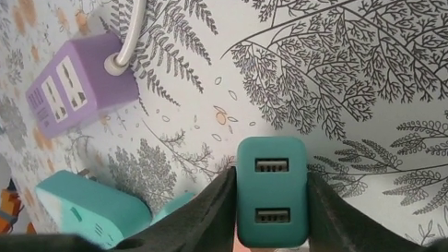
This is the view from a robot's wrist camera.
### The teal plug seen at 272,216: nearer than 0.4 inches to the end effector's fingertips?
Nope

